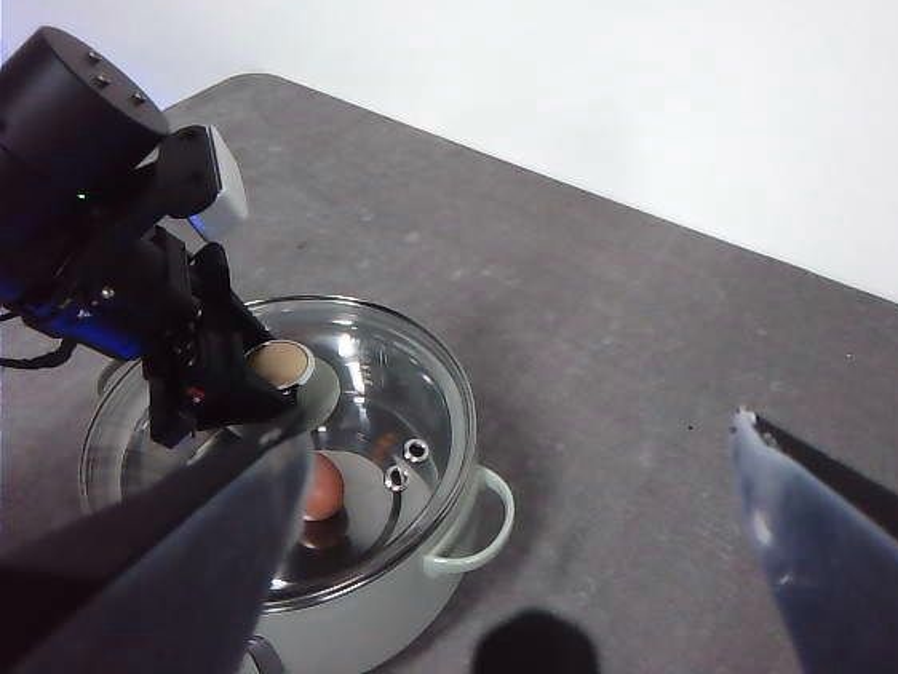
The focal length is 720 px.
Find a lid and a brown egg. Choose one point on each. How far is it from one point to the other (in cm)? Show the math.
Lid: pixel (400, 430), depth ≈ 55.7 cm
Brown egg: pixel (325, 502), depth ≈ 49.8 cm
Offset in the image plane ≈ 5.6 cm
Depth offset = 55.7 − 49.8 = 5.9 cm
Distance = √(offset in the image plane² + depth offset²) = √(5.6² + 5.9²) = 8.1 cm
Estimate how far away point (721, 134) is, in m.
0.799
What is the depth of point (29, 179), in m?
0.294
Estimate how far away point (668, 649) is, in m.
0.515
